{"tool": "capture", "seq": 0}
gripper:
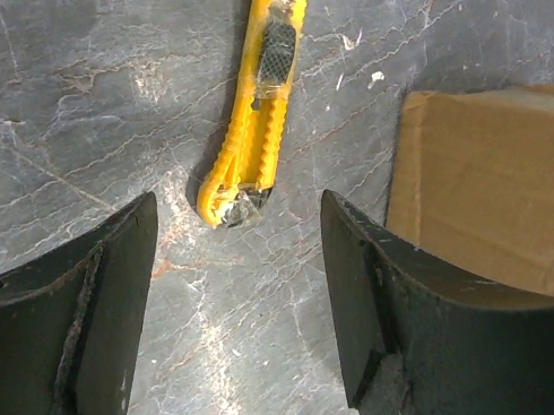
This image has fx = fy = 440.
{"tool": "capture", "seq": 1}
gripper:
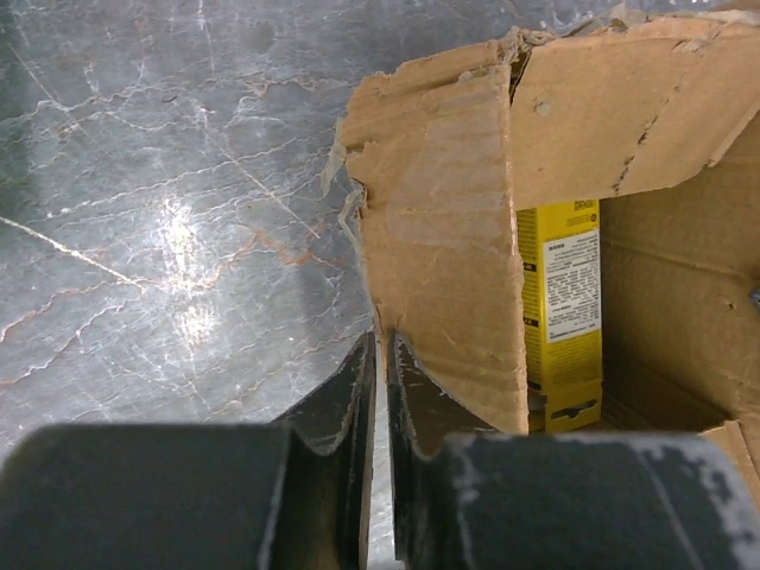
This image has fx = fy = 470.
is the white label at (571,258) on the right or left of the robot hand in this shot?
right
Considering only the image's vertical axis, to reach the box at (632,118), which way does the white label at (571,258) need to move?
up
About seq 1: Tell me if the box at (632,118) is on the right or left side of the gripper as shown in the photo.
right
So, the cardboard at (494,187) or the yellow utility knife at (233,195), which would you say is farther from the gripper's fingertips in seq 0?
cardboard
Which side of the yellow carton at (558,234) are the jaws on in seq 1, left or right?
left
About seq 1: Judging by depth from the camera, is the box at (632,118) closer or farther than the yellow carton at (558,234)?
closer
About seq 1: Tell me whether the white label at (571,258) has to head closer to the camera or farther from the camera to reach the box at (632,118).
closer
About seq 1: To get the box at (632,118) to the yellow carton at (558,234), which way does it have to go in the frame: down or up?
down
